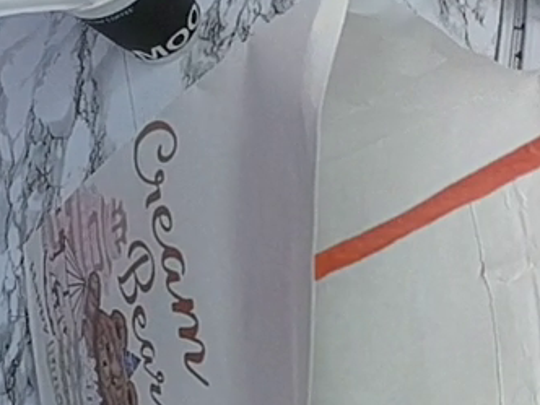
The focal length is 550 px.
Report the depth value at the spot at 452,21. (Unit: millimeters) Use a full sentence.

The distance between the lens and the spot at 452,21 is 366 millimeters.

How far is the spot at 93,142 from where the picture was taken (millimeters)? Use a full sentence.

The distance between the lens and the spot at 93,142 is 417 millimeters.

Let me know the depth of the spot at 85,358. (Unit: millimeters) Use a full sentence.

Along the camera's viewing axis, the spot at 85,358 is 223 millimeters out.

